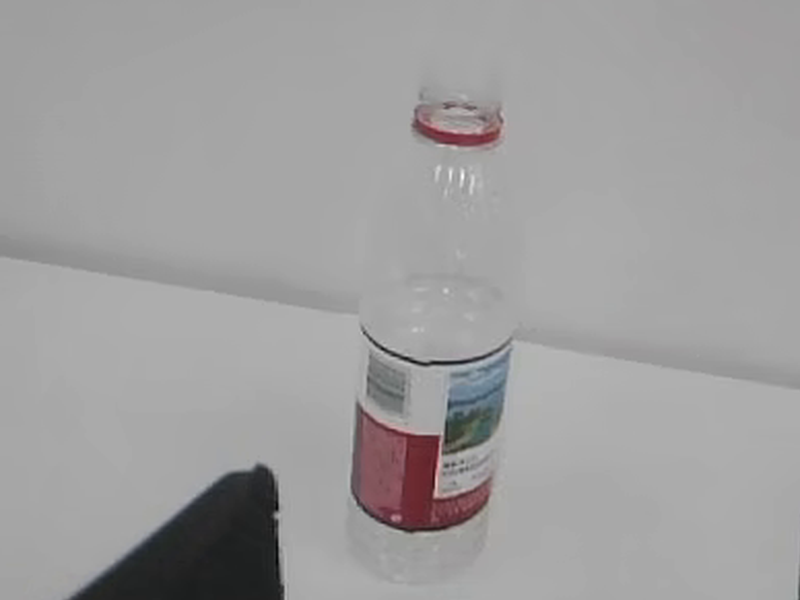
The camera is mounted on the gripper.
- the bottle width across: 0.06 m
- the bottle z-depth: 0.38 m
